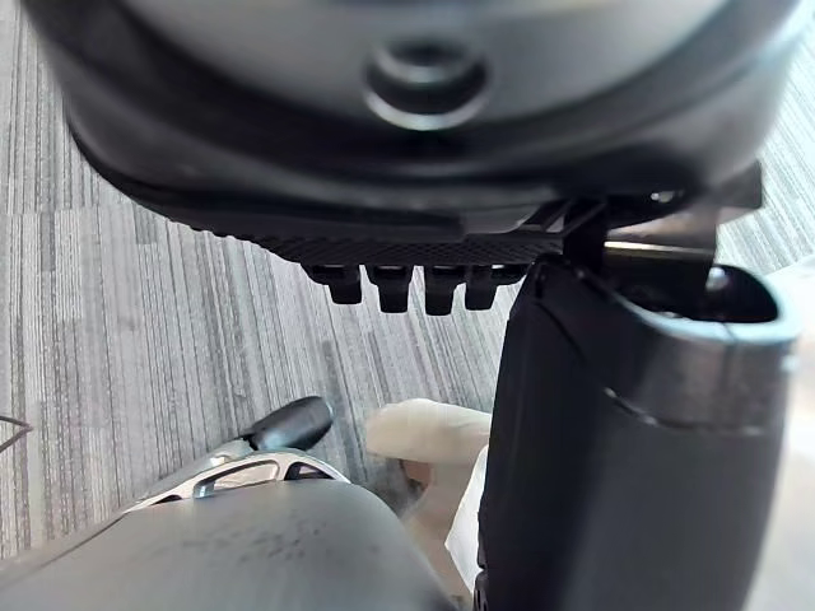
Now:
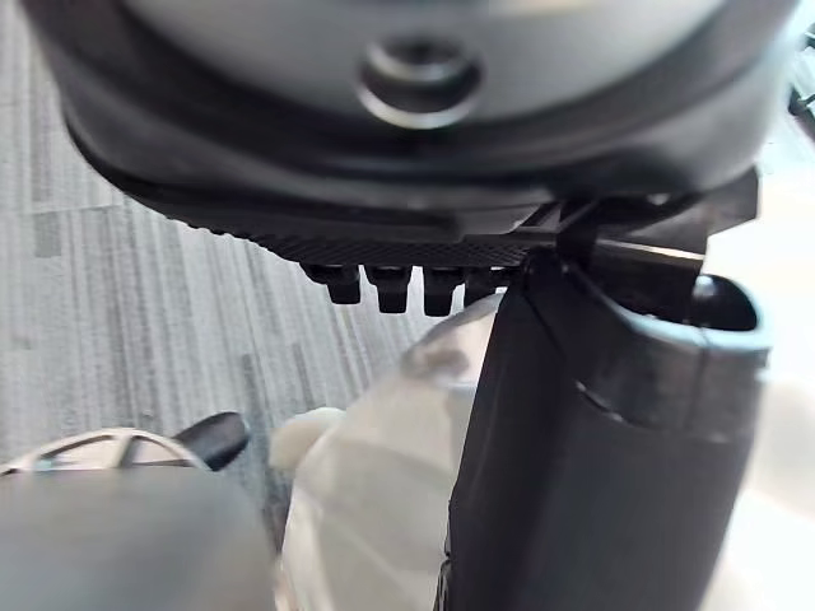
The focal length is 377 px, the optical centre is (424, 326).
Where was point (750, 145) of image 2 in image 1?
on the gripper
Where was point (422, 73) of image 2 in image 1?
moved
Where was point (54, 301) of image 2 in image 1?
[154, 285]
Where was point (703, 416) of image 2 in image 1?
moved
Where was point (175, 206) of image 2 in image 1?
on the gripper
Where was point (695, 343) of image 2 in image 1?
moved
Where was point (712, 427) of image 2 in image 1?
moved
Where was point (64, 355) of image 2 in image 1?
[165, 337]
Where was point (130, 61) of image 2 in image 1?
on the gripper
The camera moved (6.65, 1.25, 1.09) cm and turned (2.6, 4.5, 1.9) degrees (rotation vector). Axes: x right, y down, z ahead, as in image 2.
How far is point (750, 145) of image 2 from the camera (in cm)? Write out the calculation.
In image 1: it moves with the camera, so can't triangulate
Estimated depth: about 4.8 cm
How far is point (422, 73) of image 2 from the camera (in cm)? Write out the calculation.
In image 1: it moved, so can't triangulate
Estimated depth: about 4.1 cm
